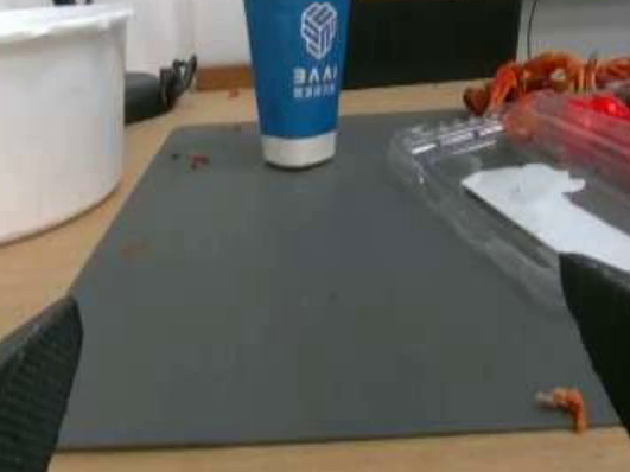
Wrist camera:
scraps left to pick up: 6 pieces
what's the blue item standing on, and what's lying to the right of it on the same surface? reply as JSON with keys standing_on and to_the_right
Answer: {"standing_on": "dark grey mat", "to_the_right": "clear plastic container"}
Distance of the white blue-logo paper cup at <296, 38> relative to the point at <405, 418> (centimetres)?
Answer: 24.5 cm
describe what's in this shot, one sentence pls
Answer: A blue and white paper cup stands on a dark grey mat between a white tub and a clear plastic container, with orange-red scraps lying around and black gripper fingers at the sides.
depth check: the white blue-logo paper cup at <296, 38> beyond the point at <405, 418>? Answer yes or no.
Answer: yes
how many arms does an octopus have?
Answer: An octopus has eight arms.
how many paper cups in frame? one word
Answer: One
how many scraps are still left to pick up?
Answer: 6 pieces
